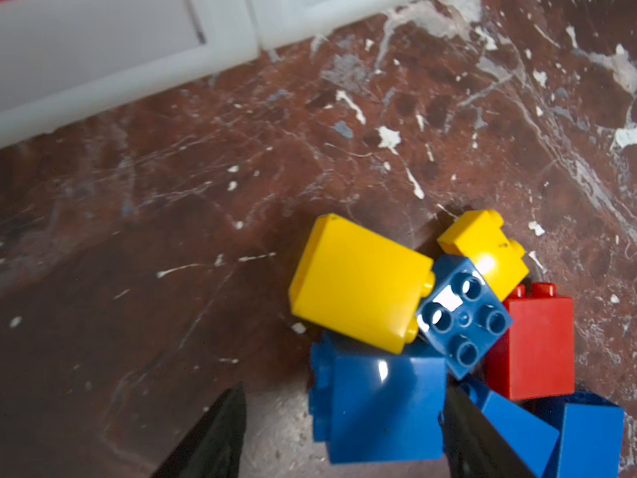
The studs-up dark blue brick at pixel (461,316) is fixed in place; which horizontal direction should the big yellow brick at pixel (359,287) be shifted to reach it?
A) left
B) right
B
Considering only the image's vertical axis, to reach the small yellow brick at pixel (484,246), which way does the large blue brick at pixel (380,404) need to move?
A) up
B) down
A
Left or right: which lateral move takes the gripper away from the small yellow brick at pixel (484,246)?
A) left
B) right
A
